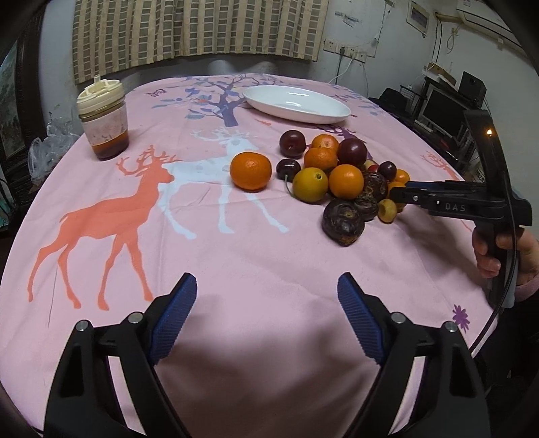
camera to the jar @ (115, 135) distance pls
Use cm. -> Somewhere near 23.4 centimeters.
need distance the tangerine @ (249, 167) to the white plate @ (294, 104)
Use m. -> Approximately 0.366 meters.
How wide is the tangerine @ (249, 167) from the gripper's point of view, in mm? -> About 45 millimeters.
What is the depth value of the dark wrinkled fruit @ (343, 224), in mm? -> Around 179 millimeters.
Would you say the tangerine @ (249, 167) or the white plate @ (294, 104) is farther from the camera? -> The white plate is more distant.
